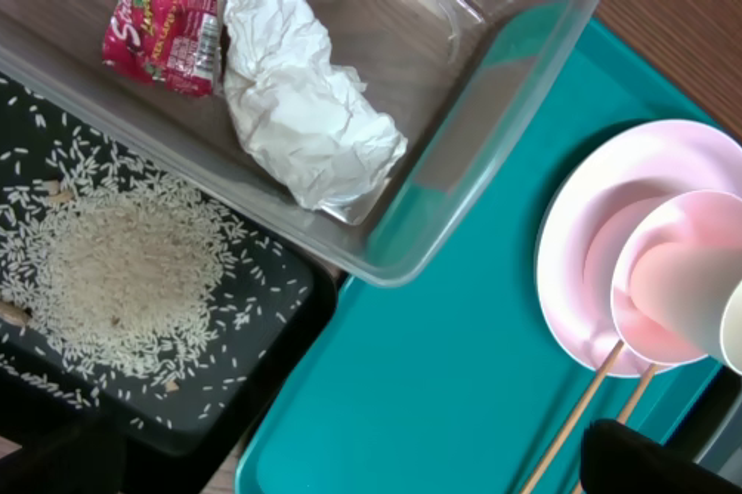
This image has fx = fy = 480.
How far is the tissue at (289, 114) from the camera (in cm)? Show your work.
Real span ≈ 7.3 cm
Endpoints: (243, 149), (352, 68)
Span in the image = √((352 - 243)² + (149 - 68)²) = 136 px
Depth = focal length × real span / span in the image = 480 × 7.3 / 136 = 25.8 cm
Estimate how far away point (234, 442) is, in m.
0.317
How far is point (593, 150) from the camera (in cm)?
33.2
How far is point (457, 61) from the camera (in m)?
0.303
